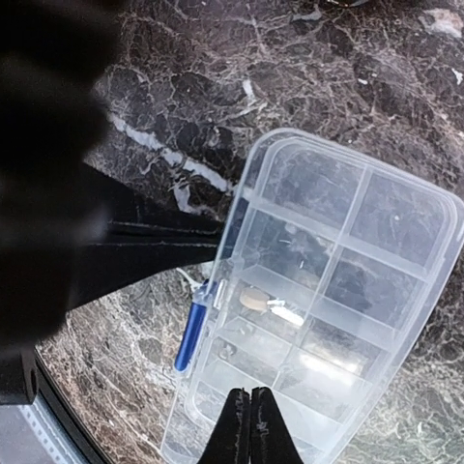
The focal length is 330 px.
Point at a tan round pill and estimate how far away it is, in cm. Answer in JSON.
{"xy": [252, 299], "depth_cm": 12.9}
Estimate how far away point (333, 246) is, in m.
0.118
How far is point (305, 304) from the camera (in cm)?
12.3
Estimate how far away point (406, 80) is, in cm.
10.0
